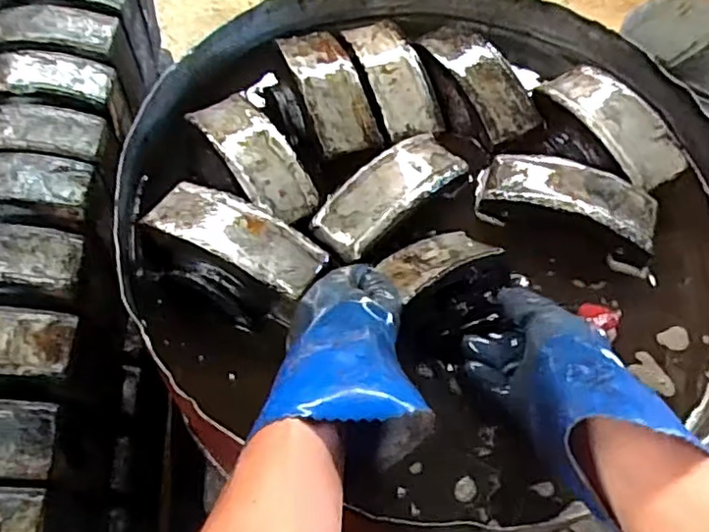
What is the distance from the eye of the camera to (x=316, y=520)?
0.315 m

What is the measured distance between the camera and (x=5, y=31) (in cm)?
70.0

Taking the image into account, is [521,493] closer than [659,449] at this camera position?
No

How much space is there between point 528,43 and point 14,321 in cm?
60.4

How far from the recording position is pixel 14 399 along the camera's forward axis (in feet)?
1.697

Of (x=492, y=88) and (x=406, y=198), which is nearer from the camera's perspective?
(x=406, y=198)

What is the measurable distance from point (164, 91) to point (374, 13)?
26.6 cm

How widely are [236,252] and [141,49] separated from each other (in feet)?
1.472

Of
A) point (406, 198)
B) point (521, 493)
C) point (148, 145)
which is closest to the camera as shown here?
point (521, 493)

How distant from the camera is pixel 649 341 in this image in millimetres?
548

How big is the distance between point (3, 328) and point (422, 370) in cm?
35.5

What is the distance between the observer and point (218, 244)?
517mm

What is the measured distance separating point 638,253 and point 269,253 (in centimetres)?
32.5

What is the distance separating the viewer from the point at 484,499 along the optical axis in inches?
18.84

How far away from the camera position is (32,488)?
19.17 inches

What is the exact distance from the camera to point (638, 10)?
3.502 feet

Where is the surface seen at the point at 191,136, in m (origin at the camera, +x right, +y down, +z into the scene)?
(-0.166, -0.132, 0.642)

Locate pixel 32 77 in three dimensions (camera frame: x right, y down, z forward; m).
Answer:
(-0.343, -0.201, 0.669)

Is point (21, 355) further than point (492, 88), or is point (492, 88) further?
point (492, 88)

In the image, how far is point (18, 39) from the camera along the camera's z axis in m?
0.690

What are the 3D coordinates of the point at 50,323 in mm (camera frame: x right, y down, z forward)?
(-264, 50, 545)

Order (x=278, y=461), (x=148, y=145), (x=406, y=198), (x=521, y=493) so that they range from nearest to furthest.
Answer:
(x=278, y=461) < (x=521, y=493) < (x=406, y=198) < (x=148, y=145)

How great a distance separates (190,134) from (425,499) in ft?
1.368
